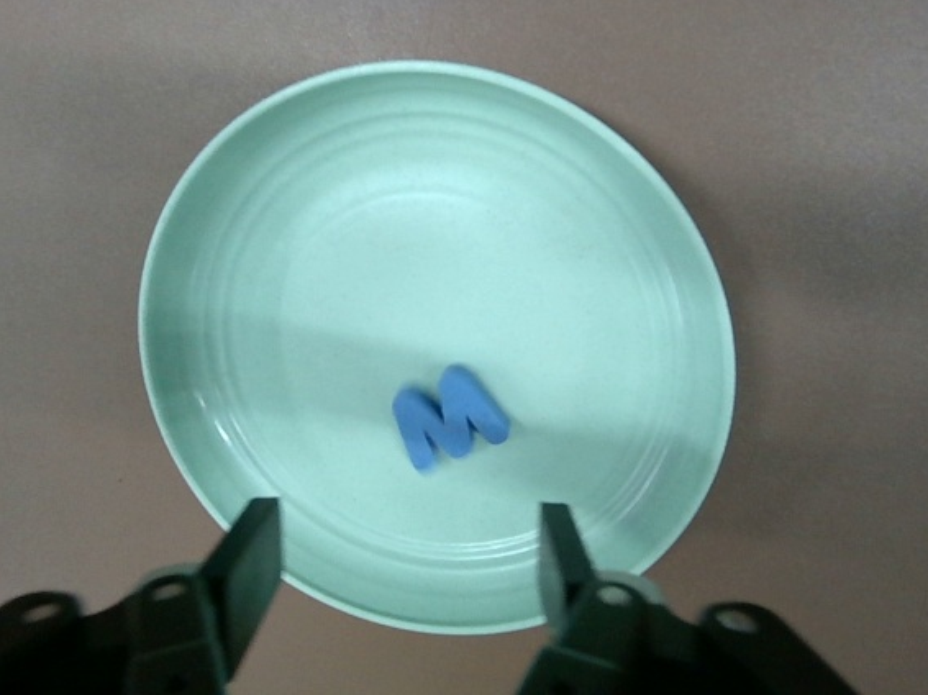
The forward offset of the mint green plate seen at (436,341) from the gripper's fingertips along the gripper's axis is 0.066 m.
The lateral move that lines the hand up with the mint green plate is 0.006 m to the right.
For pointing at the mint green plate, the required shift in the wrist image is up.
